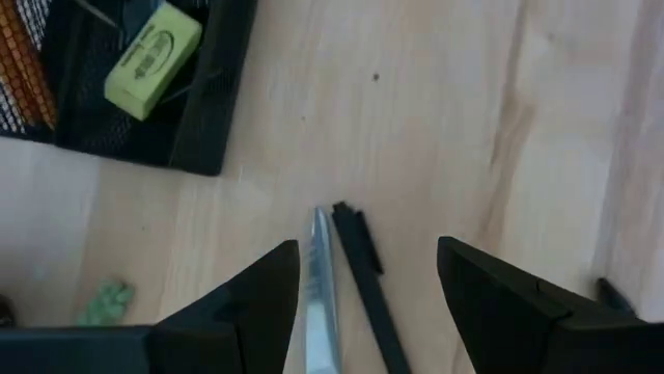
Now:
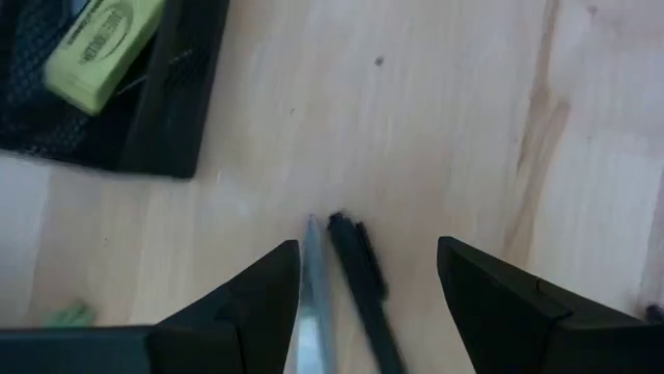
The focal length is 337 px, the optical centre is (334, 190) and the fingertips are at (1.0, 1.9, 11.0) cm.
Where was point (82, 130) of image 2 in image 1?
[130, 133]
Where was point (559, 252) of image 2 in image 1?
[525, 237]
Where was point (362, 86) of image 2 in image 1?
[362, 98]
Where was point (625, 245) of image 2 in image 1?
[579, 230]
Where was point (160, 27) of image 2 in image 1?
[198, 50]
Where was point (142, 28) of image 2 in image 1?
[182, 52]
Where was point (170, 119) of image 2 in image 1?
[202, 125]
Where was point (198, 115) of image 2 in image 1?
[225, 121]
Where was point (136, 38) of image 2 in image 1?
[176, 60]
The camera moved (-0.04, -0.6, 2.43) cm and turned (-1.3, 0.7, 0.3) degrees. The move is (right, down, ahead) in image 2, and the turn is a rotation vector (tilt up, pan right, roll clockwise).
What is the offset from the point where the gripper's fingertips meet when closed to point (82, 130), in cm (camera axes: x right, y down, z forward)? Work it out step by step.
Same point in image 1: (130, 133)
Lens distortion: small
Corrected for the turn = (130, 133) rotated by (1.3, -0.7, -0.3) degrees = (123, 126)
Shift in x = 123 - 82 = 41 px
Pixels from centre = 123 - 334 = -211 px
Depth = (focal length × move right - pixels from centre × move ahead) / shift = (337 × (-0.04) - (-211) × 2.43) / 41 = (-13.48 - (-512.73)) / 41 = 499.25 / 41 = 12.2 cm
Right of the camera ≈ -9.3 cm
Down from the camera ≈ -2.2 cm
From the fingertips = (right, down, depth) - fingertips = (-9.3, -2.2, 12.2) - (1.0, 1.9, 11.0) = (-10.3, -4.1, 1.2) cm
Between the fingers? no
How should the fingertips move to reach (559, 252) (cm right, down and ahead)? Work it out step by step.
Same point in image 1: (525, 237)
Lens distortion: small
Corrected for the turn = (525, 237) rotated by (1.3, -0.7, -0.3) degrees = (519, 228)
Shift in x = 519 - 559 = -40 px
Pixels from centre = 519 - 334 = 185 px
Depth = (focal length × move right - pixels from centre × move ahead) / shift = (337 × (-0.04) - 185 × 2.43) / (-40) = (-13.48 - 449.55) / (-40) = -463.03 / (-40) = 11.6 cm
Right of the camera = (x - centre x) × depth / focal length = (559 - 334) × 11.6 / 337 = 7.7 cm
Down from the camera = (y - centre y) × depth / focal length = (252 - 190) × 11.6 / 337 = 2.1 cm
From the fingertips = (right, down, depth) - fingertips = (7.7, 2.1, 11.6) - (1.0, 1.9, 11.0) = (6.7, 0.2, 0.6) cm
Between the fingers? no
